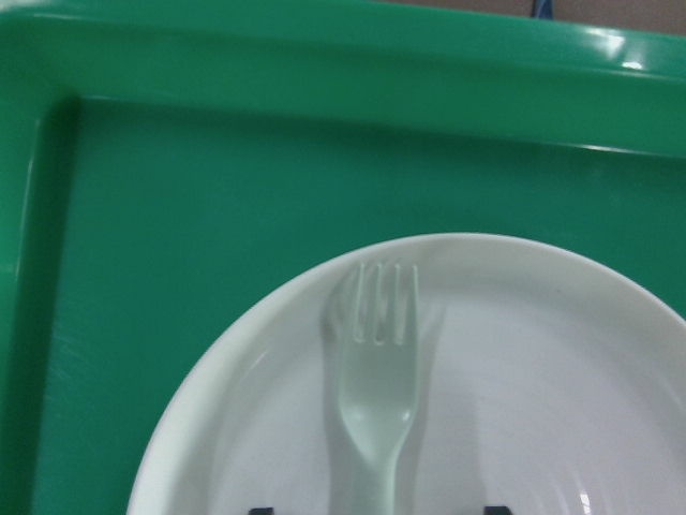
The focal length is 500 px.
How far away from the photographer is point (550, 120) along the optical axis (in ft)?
0.507

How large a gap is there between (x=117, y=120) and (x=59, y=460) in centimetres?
10.8

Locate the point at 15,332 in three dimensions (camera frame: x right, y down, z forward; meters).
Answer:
(-0.102, 0.022, 0.154)

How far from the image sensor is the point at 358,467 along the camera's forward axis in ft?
0.493

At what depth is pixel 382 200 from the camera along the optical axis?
162 millimetres

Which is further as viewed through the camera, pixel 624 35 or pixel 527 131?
pixel 527 131

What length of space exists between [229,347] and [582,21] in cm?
15.7

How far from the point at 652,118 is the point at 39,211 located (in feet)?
0.629

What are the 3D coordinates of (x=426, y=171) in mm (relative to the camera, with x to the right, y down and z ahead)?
(27, -29, 163)

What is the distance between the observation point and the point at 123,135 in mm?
161

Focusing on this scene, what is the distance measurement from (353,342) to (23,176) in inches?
4.54

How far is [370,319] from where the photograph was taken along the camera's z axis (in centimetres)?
14.9

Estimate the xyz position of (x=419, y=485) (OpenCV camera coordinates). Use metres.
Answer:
(0.023, 0.068, 0.151)

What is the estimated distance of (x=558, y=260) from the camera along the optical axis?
143 millimetres

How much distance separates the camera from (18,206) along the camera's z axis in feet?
0.508

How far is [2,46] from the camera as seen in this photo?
137mm

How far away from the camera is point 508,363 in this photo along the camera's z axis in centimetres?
15.4

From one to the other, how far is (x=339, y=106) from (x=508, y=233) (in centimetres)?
6.8

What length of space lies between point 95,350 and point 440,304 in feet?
0.354

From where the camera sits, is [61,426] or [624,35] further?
[61,426]
